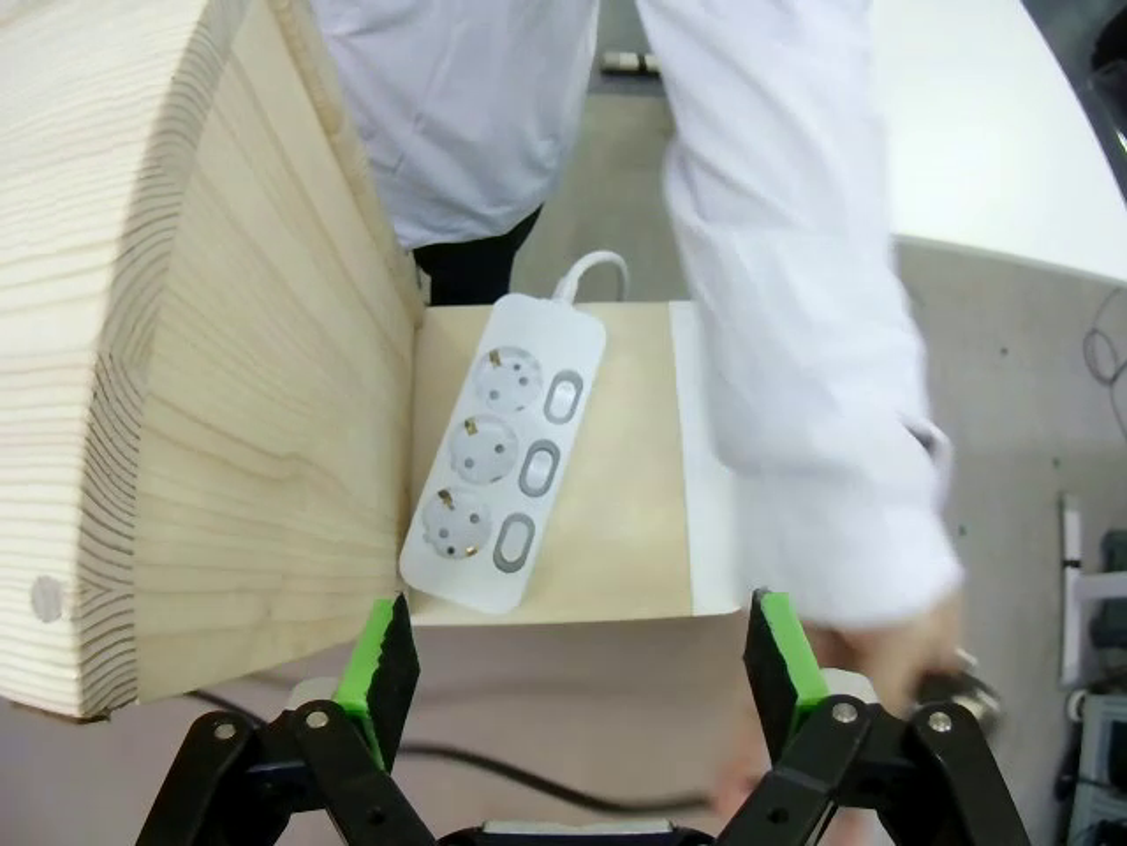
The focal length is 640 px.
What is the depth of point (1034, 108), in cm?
57.8
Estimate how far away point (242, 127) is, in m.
0.14
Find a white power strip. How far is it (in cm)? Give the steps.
Location: (476, 536)
Edges: (457, 403), (572, 441)
Apparent span = sqrt((572 - 457)^2 + (441 - 403)^2) = 121 px
Real span: about 6.8 cm
Depth = focal length * real span / apparent span = 640 * 6.8 / 121 = 36.0 cm
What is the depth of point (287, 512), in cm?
18.3
